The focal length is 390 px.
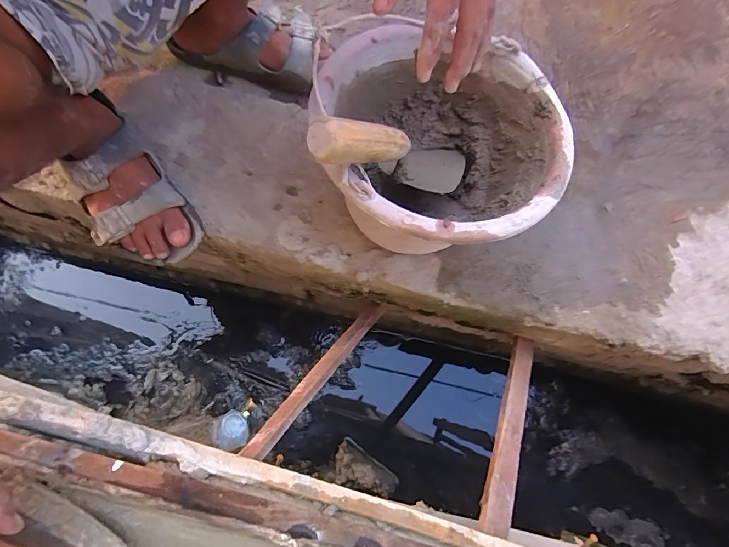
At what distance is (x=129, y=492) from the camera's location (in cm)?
32.0

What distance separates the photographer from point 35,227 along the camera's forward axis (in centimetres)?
63.5

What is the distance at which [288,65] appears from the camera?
54.3 cm

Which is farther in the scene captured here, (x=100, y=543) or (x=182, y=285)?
(x=182, y=285)

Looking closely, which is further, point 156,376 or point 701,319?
point 156,376

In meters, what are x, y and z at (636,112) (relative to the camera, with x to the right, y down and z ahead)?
(0.400, -0.238, 0.600)

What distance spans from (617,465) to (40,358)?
3.827 ft

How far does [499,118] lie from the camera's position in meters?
0.450

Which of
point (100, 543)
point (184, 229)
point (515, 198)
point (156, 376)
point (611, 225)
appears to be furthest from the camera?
point (156, 376)

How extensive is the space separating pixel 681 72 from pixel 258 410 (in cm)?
91.3

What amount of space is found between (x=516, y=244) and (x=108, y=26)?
51.9 cm

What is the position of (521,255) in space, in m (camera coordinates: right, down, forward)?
(0.204, -0.023, 0.519)

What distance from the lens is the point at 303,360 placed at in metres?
0.791

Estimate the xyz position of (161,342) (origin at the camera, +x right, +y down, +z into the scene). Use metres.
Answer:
(-0.423, 0.143, 0.777)

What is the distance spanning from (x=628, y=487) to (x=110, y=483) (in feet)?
2.914

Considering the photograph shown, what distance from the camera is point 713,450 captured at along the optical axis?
2.704 feet

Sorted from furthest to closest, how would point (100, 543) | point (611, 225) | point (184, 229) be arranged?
point (611, 225), point (184, 229), point (100, 543)

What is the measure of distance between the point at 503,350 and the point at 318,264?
1.452 feet

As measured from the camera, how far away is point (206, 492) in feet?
1.134

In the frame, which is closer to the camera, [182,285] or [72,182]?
[72,182]

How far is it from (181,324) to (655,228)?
82.7cm

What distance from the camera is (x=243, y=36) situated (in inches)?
20.09

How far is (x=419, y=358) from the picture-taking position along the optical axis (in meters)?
1.094
